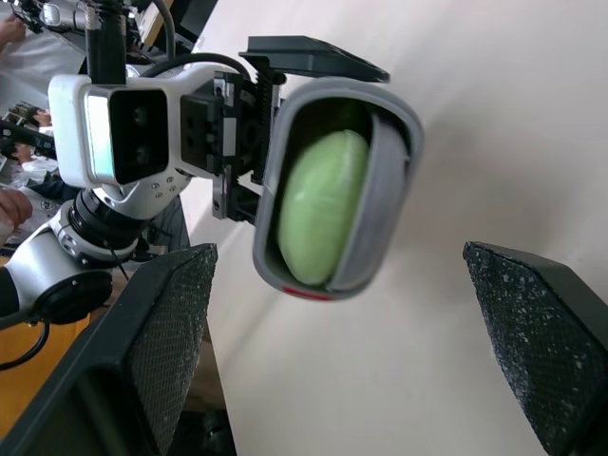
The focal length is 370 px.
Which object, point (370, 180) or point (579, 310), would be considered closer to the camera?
point (579, 310)

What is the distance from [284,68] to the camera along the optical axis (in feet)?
0.57

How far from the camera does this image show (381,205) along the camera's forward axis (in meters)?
0.10

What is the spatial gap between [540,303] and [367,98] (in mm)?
66

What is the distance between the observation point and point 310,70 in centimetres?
16.0

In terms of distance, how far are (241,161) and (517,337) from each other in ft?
0.53

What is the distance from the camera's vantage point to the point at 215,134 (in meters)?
0.19

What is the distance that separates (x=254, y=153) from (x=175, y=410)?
0.16 m

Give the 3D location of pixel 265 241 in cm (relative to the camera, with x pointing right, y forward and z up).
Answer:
(-1.3, 11.9, -0.4)

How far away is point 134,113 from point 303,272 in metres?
0.11

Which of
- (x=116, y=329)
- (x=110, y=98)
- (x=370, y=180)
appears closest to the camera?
(x=116, y=329)

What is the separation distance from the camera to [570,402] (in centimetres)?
6.2

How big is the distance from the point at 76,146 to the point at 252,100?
8.9 centimetres

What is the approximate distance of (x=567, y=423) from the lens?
0.06 meters

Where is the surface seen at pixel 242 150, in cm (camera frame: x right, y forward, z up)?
(-3.4, 20.1, 4.2)

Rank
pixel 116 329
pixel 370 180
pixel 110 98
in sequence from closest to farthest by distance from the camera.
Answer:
pixel 116 329 < pixel 370 180 < pixel 110 98

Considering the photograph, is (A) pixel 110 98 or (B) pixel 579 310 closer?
(B) pixel 579 310

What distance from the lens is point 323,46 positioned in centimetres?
15.3

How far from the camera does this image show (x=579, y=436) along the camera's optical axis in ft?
0.20

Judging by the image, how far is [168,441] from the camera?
2.64 inches

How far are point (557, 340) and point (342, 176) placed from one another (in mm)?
60

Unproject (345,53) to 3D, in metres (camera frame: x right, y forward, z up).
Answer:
(0.016, 0.149, 0.071)

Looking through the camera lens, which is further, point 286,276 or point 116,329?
point 286,276
